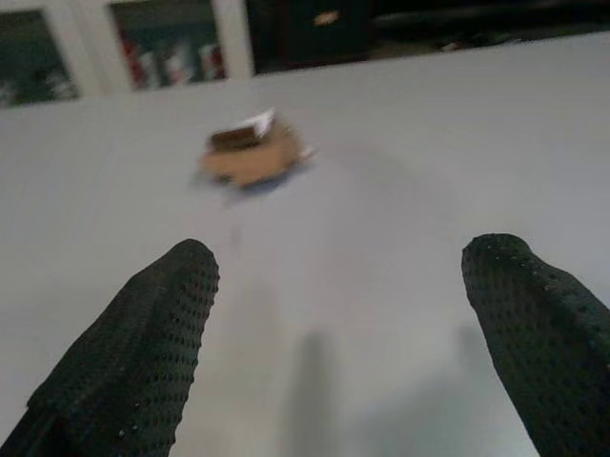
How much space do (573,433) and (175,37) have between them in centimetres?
106.4

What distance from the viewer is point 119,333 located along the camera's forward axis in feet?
0.204

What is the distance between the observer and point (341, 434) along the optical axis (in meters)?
0.154

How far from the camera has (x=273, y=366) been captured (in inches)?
6.95

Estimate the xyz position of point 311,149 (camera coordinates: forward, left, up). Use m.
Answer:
(0.359, -0.003, 0.075)

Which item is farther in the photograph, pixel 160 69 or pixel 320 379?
pixel 160 69

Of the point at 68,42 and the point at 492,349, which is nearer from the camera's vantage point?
the point at 492,349

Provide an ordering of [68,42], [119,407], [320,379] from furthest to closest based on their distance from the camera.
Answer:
[68,42]
[320,379]
[119,407]

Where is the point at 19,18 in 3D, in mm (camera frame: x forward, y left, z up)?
(832, 626, 459)

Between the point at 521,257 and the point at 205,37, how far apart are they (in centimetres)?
102.5

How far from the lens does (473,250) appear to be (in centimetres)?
9.8

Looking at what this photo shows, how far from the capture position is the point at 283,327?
0.194 metres

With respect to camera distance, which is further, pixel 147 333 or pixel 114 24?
pixel 114 24

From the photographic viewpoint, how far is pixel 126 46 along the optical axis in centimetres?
89.9

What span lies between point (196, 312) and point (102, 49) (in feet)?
3.323

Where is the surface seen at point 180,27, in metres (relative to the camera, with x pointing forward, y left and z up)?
(0.915, 0.304, 0.485)

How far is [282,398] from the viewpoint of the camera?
0.165 meters

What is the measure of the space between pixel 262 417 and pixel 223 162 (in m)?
0.214

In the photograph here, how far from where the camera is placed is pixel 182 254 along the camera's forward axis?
8.7 centimetres

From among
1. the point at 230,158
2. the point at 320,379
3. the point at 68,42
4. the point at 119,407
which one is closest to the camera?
the point at 119,407

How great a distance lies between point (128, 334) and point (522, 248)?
3.25 inches

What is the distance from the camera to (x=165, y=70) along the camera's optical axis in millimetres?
968

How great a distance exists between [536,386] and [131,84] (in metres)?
1.060
